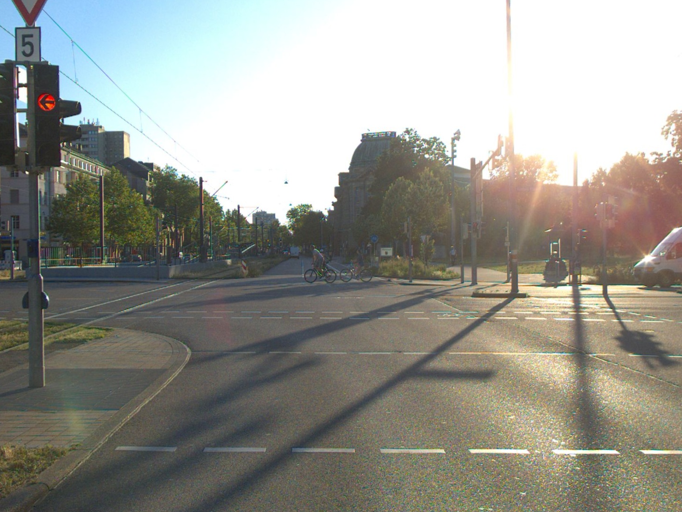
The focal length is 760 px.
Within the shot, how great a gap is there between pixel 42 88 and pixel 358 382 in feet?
15.7

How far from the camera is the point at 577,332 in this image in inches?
593

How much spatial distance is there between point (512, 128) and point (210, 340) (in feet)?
56.6

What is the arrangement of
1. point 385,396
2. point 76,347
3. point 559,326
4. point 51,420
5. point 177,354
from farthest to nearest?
point 559,326 → point 76,347 → point 177,354 → point 385,396 → point 51,420

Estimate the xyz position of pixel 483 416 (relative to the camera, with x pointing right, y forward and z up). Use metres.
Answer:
(1.37, 7.33, -1.46)

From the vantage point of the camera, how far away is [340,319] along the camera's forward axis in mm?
17746

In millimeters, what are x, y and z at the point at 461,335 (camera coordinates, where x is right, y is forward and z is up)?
(2263, 14290, -1422)

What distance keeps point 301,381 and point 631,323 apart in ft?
35.5

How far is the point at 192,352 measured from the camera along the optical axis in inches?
460

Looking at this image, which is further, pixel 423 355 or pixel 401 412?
pixel 423 355

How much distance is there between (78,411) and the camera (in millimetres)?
7260

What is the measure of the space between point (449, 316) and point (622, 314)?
4.54m

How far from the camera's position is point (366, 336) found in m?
13.9

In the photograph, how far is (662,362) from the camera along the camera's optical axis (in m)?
11.1

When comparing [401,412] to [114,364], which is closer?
[401,412]

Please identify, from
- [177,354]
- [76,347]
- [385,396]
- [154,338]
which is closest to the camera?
[385,396]

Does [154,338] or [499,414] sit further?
[154,338]

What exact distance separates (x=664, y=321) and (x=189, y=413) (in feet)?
45.9

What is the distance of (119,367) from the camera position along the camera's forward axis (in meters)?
10.1

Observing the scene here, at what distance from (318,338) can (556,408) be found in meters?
6.58

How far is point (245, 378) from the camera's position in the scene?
9.37 m

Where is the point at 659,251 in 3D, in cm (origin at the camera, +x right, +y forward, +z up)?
(1493, 3594, 18)

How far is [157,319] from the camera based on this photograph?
689 inches
